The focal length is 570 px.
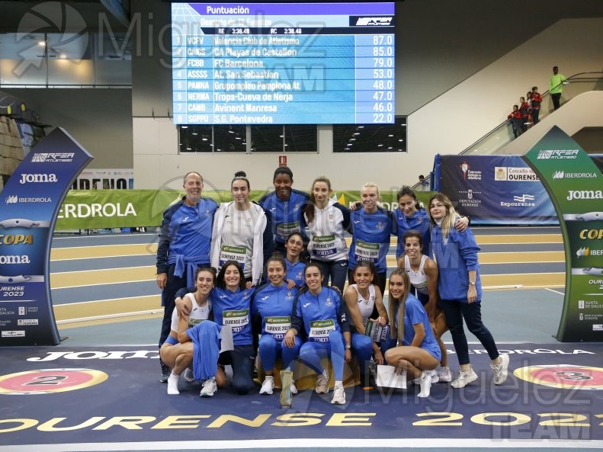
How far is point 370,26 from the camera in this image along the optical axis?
1657 centimetres

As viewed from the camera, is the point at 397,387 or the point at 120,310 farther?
the point at 120,310

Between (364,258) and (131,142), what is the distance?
1911 centimetres

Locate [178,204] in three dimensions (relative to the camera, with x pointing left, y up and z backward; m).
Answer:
(1.20, 0.21, -5.56)

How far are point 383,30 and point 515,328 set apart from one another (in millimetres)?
11669

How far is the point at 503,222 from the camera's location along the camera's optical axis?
15243 mm

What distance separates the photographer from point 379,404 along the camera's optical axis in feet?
14.8

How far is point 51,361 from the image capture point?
232 inches

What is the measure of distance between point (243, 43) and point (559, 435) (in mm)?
14309

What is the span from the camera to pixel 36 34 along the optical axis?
73.2 ft

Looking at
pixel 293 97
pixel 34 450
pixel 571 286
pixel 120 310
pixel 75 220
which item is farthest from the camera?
pixel 293 97

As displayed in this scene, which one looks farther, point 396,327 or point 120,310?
point 120,310

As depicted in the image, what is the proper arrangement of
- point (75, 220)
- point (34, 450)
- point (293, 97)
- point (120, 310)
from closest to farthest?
point (34, 450) < point (120, 310) < point (75, 220) < point (293, 97)

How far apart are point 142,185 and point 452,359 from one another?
1670cm

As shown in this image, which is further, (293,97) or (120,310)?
(293,97)

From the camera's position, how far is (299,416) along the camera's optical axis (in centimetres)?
422

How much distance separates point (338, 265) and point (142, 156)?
641 inches

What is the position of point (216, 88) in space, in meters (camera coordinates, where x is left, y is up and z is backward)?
(2.45, 3.93, -16.34)

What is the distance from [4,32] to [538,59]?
2009 cm

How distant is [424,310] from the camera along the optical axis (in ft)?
16.4

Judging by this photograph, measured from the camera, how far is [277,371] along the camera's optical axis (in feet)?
16.2

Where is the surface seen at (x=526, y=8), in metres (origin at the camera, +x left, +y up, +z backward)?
(-8.28, 8.00, -20.86)

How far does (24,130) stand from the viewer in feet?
69.6
